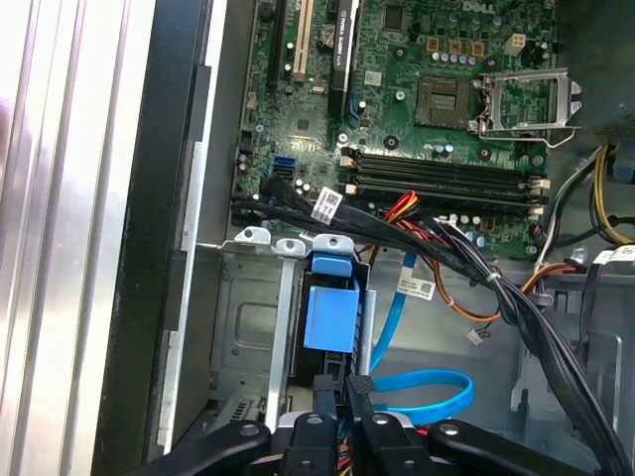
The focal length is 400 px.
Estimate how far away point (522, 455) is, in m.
0.10
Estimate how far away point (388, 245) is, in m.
0.25
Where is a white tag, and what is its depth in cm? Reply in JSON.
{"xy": [327, 203], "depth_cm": 23.3}
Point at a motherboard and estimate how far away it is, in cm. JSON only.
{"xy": [378, 99], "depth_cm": 31.6}
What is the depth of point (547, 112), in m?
0.31
